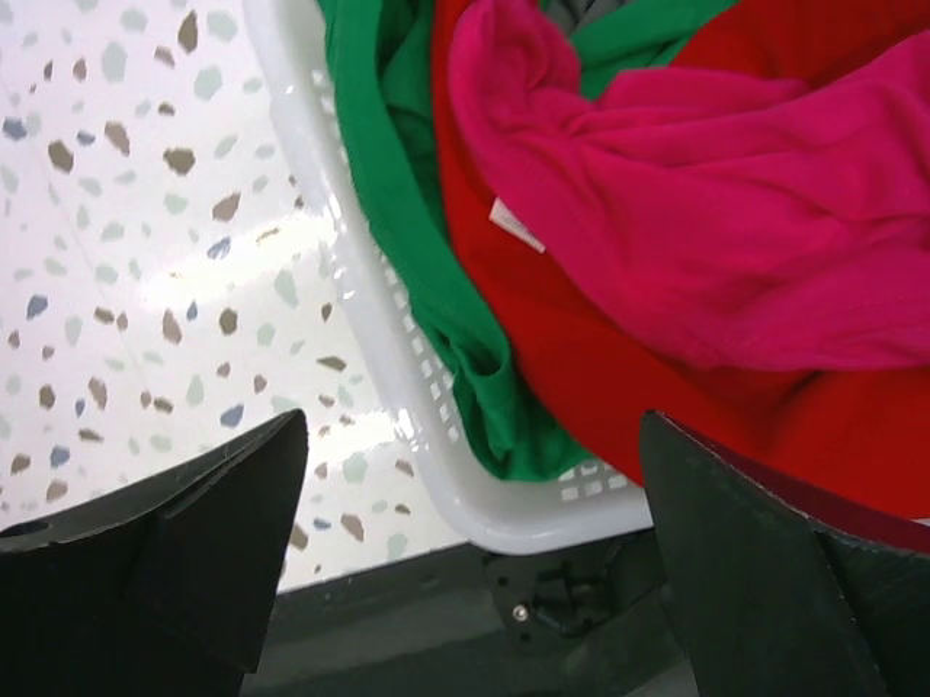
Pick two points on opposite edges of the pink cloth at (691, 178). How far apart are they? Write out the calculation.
Real size ≈ 11.5 cm
Opposite edges: (678, 357), (700, 69)
Apparent size = √((700 − 678)² + (357 − 69)²) = 289 px
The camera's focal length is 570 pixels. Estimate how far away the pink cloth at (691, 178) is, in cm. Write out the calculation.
Depth = focal length × real size ÷ apparent size = 570 × 11.5 ÷ 289 = 22.7 cm
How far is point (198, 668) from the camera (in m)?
0.092
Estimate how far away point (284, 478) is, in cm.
13.1
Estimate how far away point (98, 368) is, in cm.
36.6
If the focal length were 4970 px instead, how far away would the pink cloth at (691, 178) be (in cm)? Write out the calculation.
Depth = focal length × real size ÷ apparent size = 4970 × 11.5 ÷ 289 = 197.8 cm
